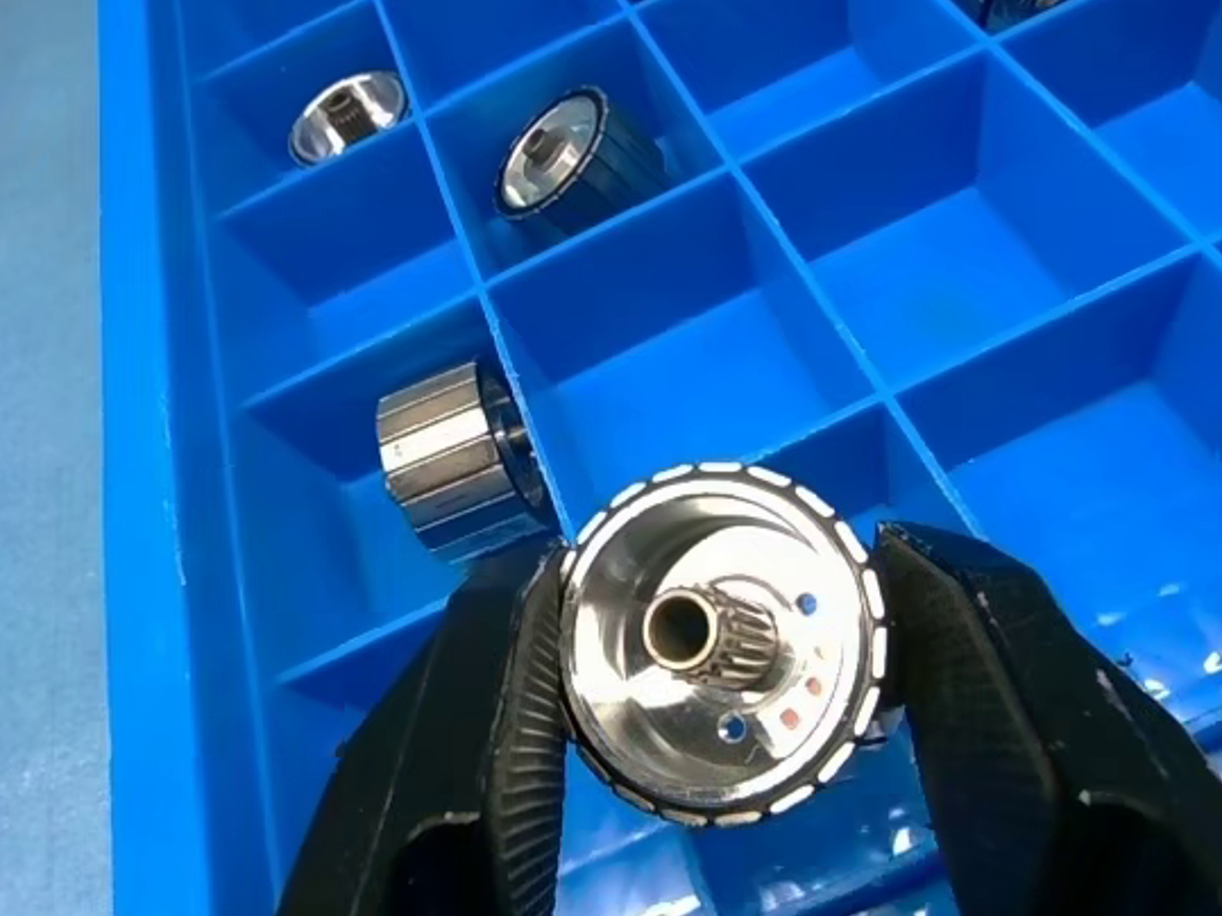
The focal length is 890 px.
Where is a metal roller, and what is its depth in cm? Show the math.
Position in the image: (722, 622)
Edge pixels: (724, 463), (724, 824)
Span in pixels = 824 - 463 = 361 px
Real span ~ 3.9 cm
Depth = focal length * real span / span in pixels = 890 * 3.9 / 361 = 9.6 cm
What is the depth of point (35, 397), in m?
0.242
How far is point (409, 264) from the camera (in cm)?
21.4
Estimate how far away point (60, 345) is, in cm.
24.9
